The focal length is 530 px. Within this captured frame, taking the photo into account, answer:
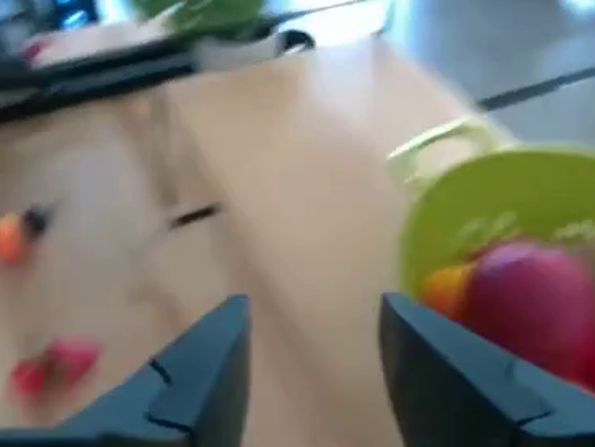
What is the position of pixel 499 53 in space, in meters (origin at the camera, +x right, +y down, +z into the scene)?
(0.908, -0.768, 2.430)

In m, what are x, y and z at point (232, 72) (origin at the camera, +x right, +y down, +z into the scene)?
(-0.049, -0.113, 0.397)

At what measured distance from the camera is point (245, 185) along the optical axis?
31.4cm

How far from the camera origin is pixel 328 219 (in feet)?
0.979

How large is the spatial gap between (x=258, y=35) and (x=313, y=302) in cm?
38.6

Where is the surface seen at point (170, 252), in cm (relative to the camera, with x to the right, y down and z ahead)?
(-11.3, 2.5, 46.5)

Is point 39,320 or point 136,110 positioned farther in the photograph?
point 136,110

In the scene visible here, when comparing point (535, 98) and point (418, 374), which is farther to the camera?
point (535, 98)

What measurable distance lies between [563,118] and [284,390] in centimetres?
208.9

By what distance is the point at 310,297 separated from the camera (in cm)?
26.2

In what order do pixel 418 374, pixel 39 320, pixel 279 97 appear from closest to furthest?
1. pixel 418 374
2. pixel 279 97
3. pixel 39 320

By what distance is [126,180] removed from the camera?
0.523 m

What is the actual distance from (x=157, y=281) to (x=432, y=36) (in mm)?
2397

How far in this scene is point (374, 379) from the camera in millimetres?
234

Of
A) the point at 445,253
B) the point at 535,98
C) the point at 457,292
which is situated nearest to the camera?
the point at 457,292

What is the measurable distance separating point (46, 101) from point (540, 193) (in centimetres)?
54.0

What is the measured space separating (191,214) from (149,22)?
0.197 meters

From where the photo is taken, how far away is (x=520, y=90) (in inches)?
87.91

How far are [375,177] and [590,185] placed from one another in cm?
11.8

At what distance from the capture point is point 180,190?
0.517 metres

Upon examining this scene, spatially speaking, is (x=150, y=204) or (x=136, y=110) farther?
(x=136, y=110)

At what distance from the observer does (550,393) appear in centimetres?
6.7

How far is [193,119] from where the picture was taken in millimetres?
355
